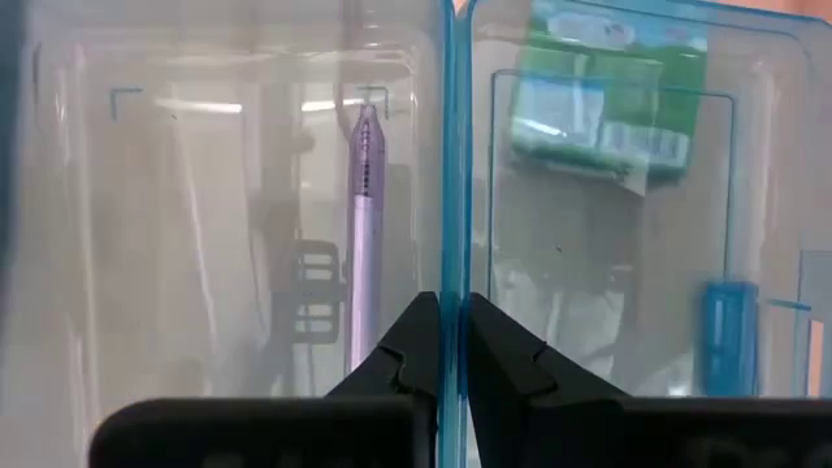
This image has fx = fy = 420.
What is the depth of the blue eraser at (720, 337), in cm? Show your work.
Real size ≈ 2.5 cm
Opposite edges: (699, 337), (758, 338)
Size in pixels = √((758 − 699)² + (338 − 337)²) = 59 px
Depth = focal length × real size / size in pixels = 420 × 2.5 / 59 = 17.8 cm
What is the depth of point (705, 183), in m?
0.193
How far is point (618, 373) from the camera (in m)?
0.187
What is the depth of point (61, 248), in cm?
21.2
